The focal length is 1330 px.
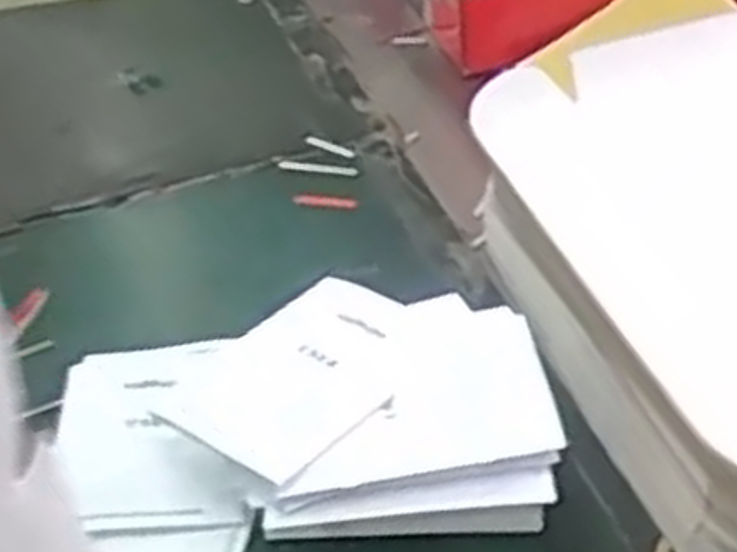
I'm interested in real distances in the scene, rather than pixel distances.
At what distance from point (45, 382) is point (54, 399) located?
0.039 ft

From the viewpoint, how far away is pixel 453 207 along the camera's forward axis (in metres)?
1.112

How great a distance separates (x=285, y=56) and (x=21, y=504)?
526mm

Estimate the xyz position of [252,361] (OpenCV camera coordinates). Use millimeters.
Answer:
(-64, 48, 750)

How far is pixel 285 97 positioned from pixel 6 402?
1.482 feet

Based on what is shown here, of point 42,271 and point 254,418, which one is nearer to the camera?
point 254,418

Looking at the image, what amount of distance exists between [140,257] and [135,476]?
24.3cm

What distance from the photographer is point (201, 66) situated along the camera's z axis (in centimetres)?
112.9

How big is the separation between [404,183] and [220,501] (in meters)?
0.344

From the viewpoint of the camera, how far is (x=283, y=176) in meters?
0.985

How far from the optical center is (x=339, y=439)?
0.683 m

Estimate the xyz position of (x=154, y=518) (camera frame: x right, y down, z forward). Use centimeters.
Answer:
(-11.0, 12.4, 69.7)

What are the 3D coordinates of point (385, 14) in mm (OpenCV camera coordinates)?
(16, -251, 1268)

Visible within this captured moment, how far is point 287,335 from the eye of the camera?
0.750 m

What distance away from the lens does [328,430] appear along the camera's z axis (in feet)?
2.269

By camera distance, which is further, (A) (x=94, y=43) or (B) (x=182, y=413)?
(A) (x=94, y=43)

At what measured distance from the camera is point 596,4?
3.662 ft

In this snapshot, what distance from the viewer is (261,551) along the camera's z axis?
2.218 feet

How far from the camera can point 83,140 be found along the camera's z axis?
3.640 feet

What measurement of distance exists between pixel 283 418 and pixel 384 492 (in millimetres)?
75

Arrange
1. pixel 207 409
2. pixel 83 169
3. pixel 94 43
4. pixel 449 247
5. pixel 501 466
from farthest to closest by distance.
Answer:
pixel 94 43, pixel 83 169, pixel 449 247, pixel 207 409, pixel 501 466

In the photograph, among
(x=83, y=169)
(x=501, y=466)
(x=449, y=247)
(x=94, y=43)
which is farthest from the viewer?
(x=94, y=43)

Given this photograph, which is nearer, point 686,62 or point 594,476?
point 594,476
